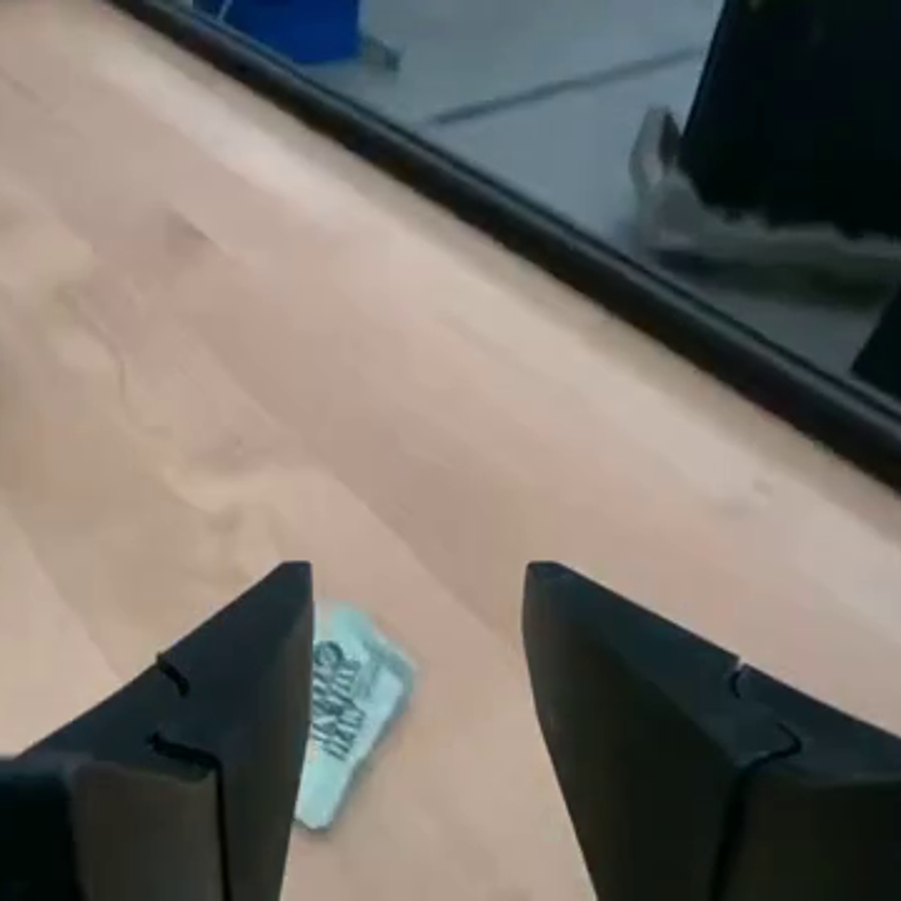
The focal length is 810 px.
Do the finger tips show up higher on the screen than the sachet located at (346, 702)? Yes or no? yes
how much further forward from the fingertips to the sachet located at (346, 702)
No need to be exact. ~3 inches
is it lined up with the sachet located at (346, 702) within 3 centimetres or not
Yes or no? no
